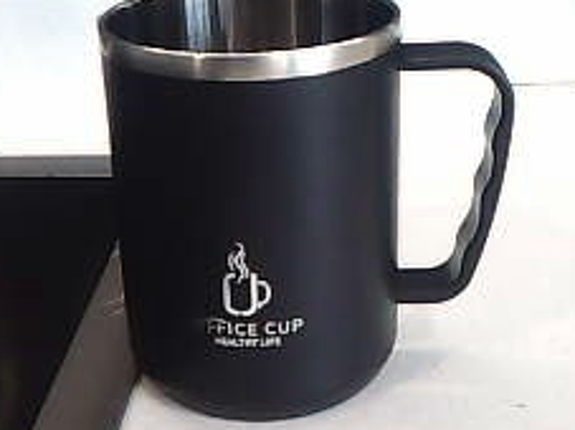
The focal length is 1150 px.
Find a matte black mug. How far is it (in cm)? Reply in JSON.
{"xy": [254, 89], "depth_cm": 28.6}
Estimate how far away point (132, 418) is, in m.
0.334
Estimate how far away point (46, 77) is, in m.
0.619
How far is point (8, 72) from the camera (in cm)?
62.0
